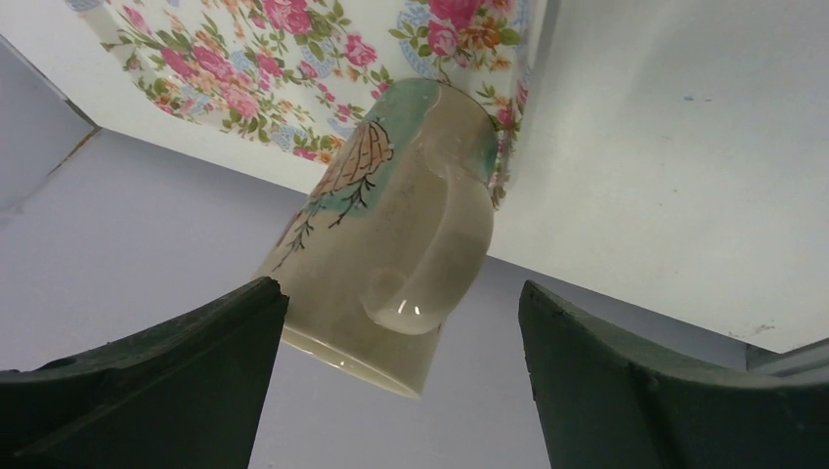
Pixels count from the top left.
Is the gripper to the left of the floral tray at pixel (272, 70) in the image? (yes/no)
No.

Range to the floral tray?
It's roughly 26.0 cm from the lens.

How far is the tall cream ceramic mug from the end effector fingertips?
The tall cream ceramic mug is 1.8 cm away.

